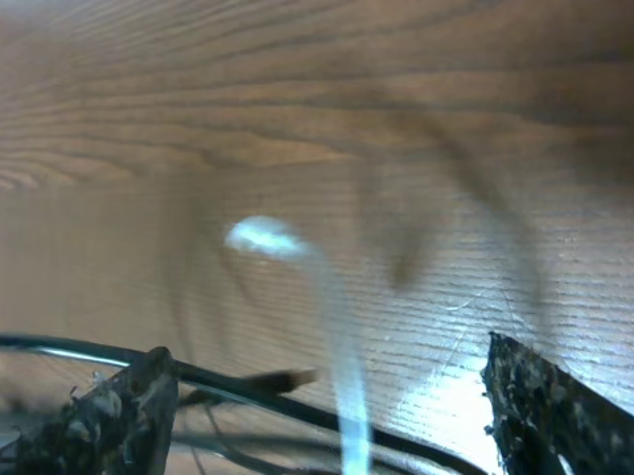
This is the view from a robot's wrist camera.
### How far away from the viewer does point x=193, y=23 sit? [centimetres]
25.4 centimetres

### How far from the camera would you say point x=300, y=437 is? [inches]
8.9 inches

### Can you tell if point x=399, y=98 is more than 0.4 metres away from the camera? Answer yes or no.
no

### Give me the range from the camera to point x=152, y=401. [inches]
3.5 inches

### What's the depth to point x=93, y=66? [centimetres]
32.7 centimetres

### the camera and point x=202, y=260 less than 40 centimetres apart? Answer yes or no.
yes

